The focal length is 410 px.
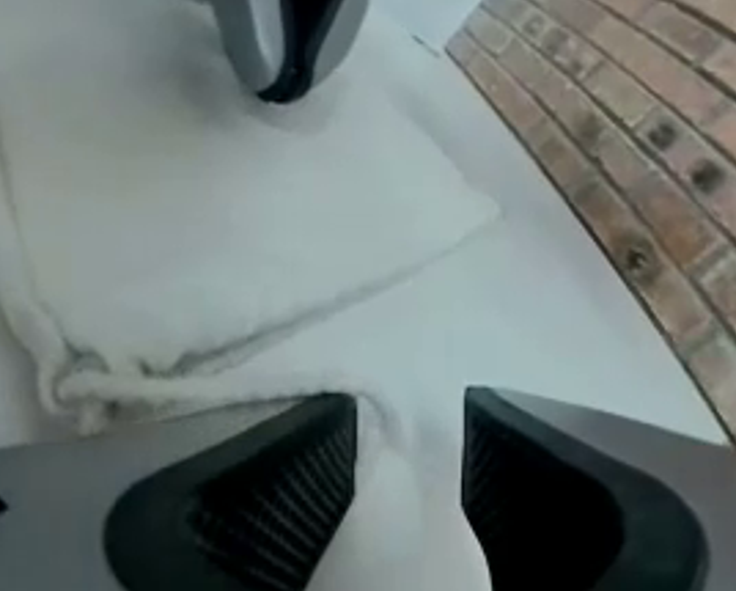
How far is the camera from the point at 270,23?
14.5 cm

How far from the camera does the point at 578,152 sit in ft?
1.619

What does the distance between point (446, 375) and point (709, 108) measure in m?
0.466

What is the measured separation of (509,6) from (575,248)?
0.529 metres

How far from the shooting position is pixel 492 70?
25.12 inches

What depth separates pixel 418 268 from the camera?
217mm

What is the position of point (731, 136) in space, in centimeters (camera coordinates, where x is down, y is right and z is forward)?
(-15.5, 39.8, 33.2)

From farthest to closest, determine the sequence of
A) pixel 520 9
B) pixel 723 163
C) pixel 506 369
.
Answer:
1. pixel 520 9
2. pixel 723 163
3. pixel 506 369

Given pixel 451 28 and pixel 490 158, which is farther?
pixel 451 28

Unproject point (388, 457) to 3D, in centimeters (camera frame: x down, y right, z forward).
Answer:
(5.2, 0.6, 13.5)

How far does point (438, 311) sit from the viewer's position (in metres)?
0.204

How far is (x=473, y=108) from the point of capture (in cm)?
55.1

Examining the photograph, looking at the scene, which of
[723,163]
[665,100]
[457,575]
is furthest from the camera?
[665,100]

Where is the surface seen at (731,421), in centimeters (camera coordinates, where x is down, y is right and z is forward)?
(14.4, 34.7, 32.7)

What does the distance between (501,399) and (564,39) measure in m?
0.652

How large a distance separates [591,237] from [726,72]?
0.862 feet

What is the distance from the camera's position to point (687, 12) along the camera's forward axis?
360 millimetres

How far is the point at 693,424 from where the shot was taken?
304 mm

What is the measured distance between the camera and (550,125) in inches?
20.97

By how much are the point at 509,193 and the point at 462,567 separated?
349 mm

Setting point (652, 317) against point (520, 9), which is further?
point (520, 9)

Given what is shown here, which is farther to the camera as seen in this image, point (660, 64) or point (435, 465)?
point (660, 64)

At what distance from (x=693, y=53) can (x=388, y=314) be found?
519mm
